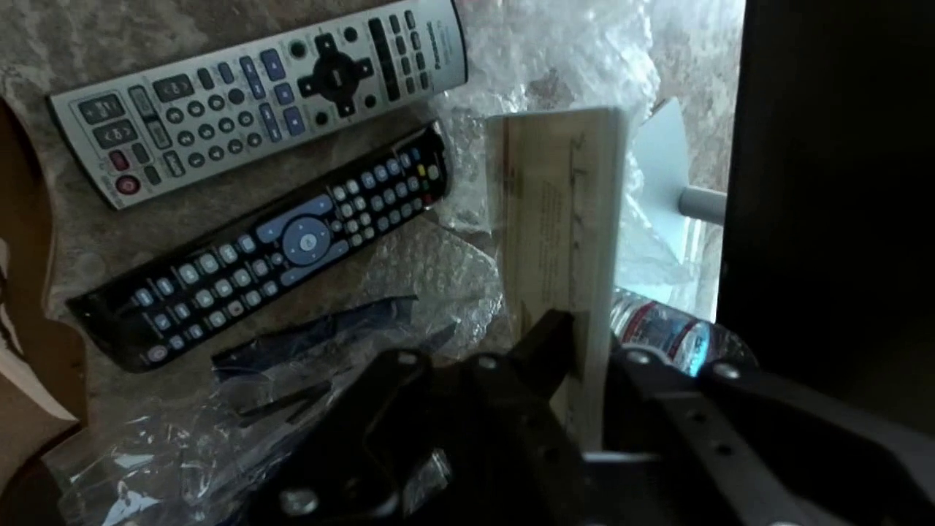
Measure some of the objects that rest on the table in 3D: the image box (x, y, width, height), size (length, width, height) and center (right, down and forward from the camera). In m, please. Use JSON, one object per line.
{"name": "black remote control", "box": [68, 123, 382, 249], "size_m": [0.191, 0.044, 0.027], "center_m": [-0.093, -0.015, 0.280]}

